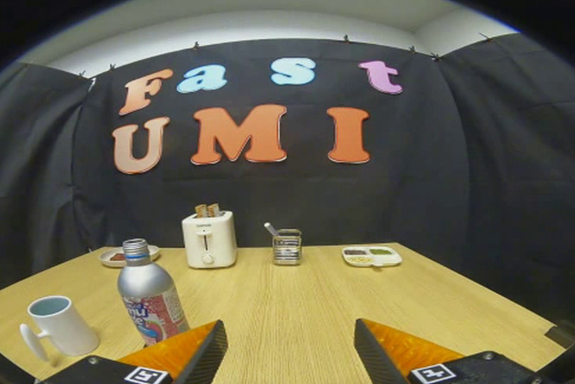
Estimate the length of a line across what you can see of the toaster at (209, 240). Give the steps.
Physical span ≈ 15.7 cm
Opposite edges: (184, 243), (235, 237)
Apparent span = √((235 - 184)² + (243 - 237)²) = 51 px
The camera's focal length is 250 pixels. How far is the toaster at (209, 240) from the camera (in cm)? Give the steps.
Depth = focal length · physical span / apparent span = 250 · 15.7 / 51 = 77.0 cm
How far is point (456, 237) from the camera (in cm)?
86.6
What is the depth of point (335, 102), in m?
0.83
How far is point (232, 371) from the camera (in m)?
0.27
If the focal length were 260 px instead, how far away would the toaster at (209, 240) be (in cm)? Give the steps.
Depth = focal length · physical span / apparent span = 260 · 15.7 / 51 = 80.0 cm
